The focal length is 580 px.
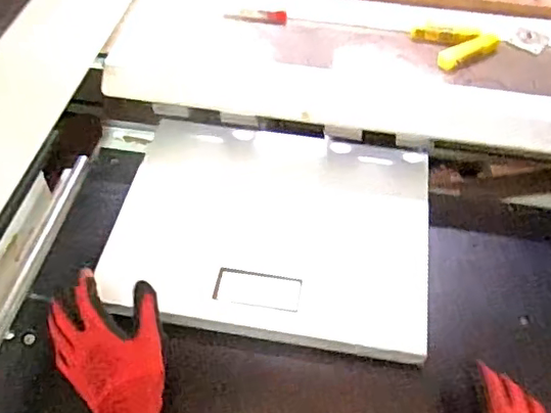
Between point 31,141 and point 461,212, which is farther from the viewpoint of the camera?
point 461,212

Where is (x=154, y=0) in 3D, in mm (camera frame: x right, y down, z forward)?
(-169, -289, 811)

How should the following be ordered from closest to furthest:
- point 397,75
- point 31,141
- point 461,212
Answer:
point 31,141
point 397,75
point 461,212

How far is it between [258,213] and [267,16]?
0.28 meters

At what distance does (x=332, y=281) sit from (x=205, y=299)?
145 millimetres

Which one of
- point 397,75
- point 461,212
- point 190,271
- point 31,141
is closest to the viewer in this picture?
point 31,141

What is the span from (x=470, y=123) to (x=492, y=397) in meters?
0.35

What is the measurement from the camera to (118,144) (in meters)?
1.16

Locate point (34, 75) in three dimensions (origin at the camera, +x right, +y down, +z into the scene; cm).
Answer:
(-24.5, -13.3, 58.6)

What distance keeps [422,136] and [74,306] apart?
464 mm

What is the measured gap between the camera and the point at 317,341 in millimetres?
629

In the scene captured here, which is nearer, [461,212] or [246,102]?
[246,102]

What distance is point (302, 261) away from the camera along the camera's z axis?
0.68m

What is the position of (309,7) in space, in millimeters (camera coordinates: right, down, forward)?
(48, -285, 829)

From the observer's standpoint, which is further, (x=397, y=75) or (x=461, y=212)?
(x=461, y=212)

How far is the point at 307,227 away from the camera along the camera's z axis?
73.1 cm

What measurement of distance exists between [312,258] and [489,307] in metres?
0.22

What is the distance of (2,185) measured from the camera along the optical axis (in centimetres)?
55.8

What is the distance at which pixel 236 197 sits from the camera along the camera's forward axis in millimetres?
756

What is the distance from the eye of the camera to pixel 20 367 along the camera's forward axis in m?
0.62

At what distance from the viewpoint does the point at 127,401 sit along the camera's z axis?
544mm

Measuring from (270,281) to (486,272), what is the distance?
26.8 cm

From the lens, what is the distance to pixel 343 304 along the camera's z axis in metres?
0.65
